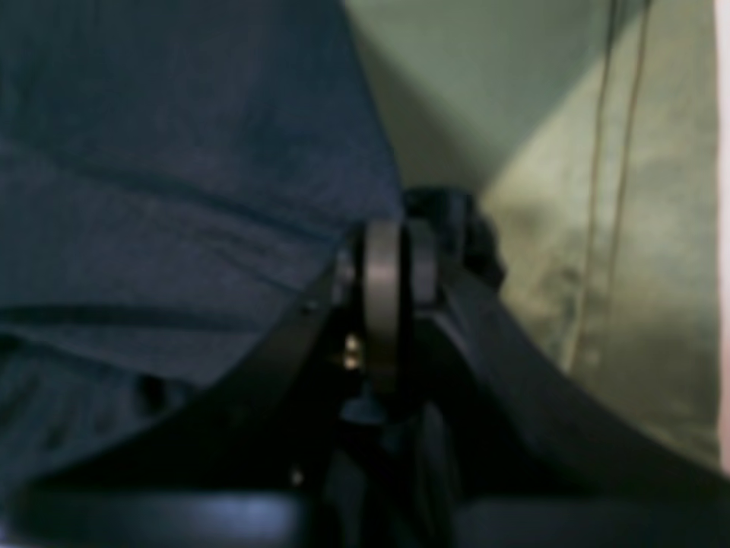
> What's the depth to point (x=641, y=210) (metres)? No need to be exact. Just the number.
0.16
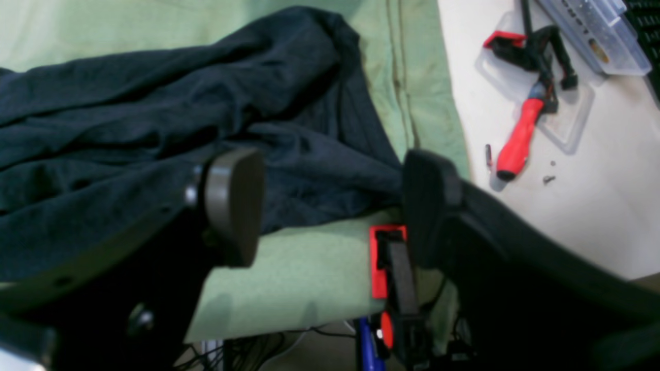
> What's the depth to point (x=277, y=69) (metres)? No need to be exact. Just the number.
0.22
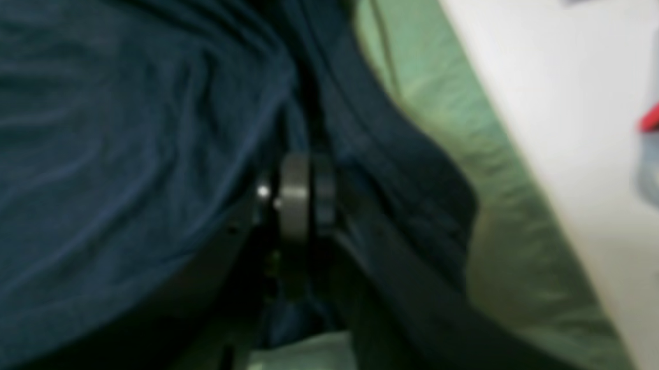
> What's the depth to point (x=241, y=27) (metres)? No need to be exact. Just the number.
0.19
